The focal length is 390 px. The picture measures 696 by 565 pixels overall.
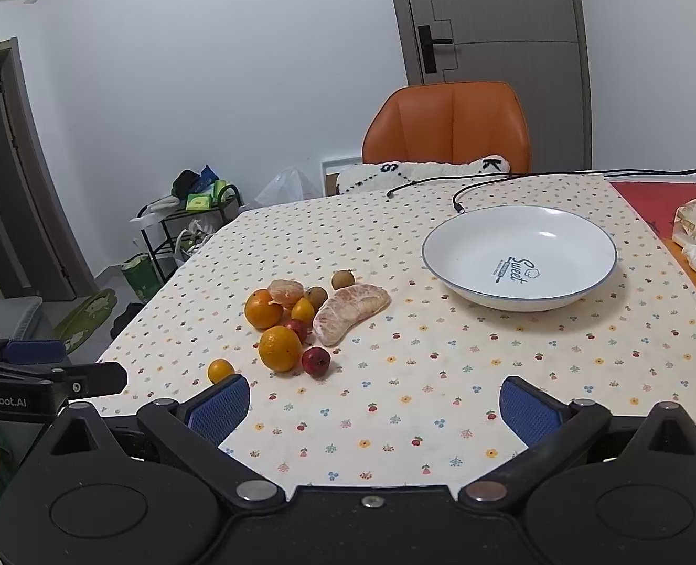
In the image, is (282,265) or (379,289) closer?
(379,289)

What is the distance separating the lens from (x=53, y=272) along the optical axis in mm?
2379

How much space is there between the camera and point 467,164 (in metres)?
0.922

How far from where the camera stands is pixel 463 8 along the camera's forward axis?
137.6 centimetres

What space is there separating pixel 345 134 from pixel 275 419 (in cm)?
173.6

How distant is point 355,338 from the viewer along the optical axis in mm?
364

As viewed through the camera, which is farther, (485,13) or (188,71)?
(188,71)

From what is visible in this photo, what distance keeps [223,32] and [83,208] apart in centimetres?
164.2

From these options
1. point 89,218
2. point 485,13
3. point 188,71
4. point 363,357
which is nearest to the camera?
point 363,357

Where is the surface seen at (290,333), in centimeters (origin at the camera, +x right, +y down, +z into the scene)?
(-5.0, 4.4, 33.8)

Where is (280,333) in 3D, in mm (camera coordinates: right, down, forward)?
(-58, 43, 333)

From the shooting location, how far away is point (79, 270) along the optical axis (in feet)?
7.757

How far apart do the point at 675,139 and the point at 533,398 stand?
50.94 inches

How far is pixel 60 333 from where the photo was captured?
210.3cm

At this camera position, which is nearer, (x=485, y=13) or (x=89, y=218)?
(x=485, y=13)

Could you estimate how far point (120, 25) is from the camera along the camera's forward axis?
64.25 inches

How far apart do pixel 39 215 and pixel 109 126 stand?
0.899m

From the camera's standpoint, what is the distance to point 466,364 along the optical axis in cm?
30.2

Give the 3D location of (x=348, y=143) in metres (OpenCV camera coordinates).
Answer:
(-0.006, -0.683, 1.846)

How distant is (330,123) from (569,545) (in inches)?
76.73

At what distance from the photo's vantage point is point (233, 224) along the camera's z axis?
727mm

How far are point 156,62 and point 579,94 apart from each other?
7.219 feet

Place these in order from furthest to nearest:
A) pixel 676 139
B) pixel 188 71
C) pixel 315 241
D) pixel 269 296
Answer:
pixel 188 71, pixel 676 139, pixel 315 241, pixel 269 296
